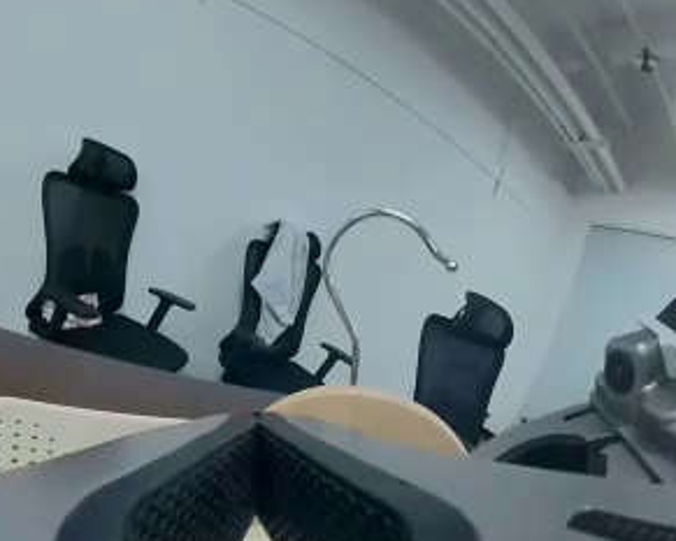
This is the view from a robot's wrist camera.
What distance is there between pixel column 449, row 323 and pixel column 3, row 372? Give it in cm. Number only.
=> 130.1
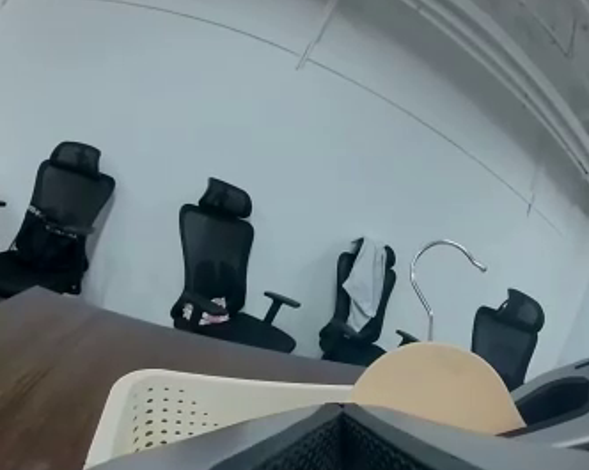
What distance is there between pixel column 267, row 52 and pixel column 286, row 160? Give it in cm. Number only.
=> 76.5
